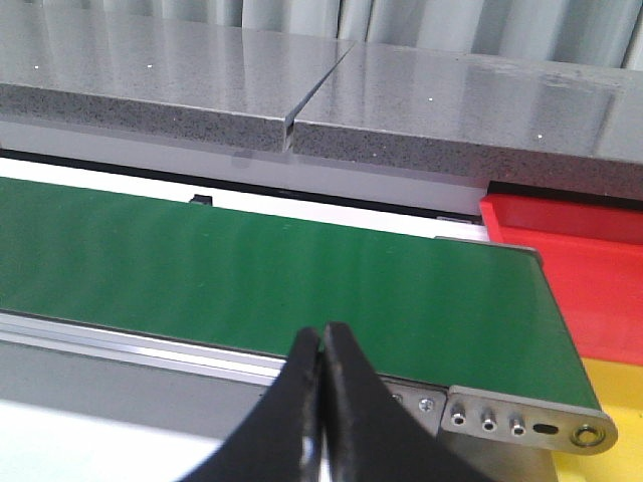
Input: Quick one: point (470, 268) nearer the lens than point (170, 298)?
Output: No
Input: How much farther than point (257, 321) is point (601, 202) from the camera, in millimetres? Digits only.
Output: 240
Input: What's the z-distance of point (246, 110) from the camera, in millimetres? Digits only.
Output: 538
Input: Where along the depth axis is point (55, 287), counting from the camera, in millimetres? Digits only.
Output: 291
